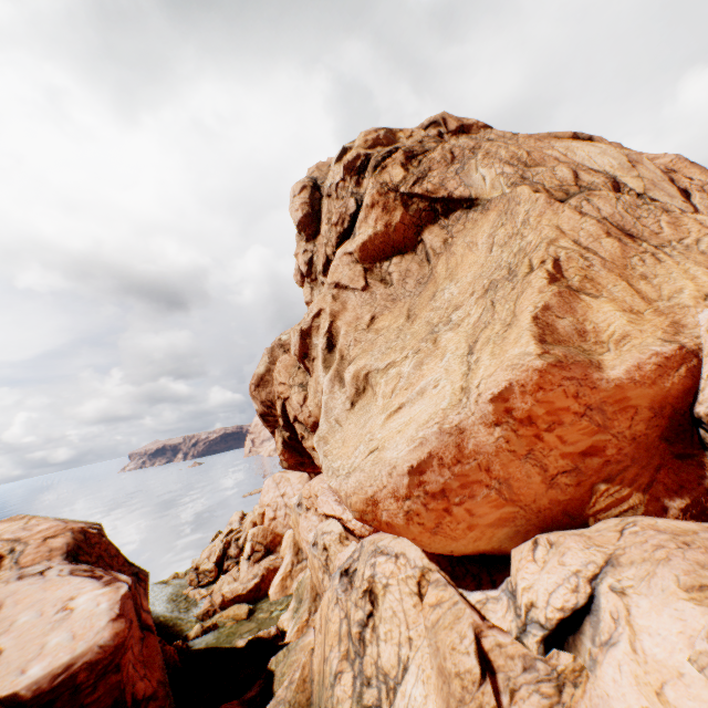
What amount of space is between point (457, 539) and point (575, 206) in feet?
43.5

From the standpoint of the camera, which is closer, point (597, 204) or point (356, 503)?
point (356, 503)

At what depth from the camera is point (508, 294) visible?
12031 millimetres

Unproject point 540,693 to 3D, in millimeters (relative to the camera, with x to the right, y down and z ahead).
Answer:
(4079, 7419, 7746)

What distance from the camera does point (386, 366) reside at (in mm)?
13414

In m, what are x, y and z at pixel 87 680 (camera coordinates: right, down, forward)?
(-9.55, 11.73, 12.70)

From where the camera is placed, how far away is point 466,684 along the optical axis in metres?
8.19

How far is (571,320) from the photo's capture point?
10695mm

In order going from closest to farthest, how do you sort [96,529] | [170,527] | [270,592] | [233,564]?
1. [96,529]
2. [270,592]
3. [233,564]
4. [170,527]

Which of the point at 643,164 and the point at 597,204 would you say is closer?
the point at 597,204

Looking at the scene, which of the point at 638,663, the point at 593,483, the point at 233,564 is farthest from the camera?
the point at 233,564

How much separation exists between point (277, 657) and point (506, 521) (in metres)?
15.7

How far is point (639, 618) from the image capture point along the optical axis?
6742 millimetres

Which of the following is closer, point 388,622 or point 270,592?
point 388,622

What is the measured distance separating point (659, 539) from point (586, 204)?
1206cm

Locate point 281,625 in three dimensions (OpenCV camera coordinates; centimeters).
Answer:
(-599, 2246, 2928)

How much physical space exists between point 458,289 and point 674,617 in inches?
423

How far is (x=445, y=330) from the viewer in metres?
13.1

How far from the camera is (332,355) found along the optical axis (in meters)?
16.1

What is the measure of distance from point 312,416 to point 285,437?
534cm

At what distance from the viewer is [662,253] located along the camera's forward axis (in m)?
12.1

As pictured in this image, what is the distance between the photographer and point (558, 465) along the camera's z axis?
10.1 meters

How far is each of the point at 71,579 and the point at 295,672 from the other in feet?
36.1
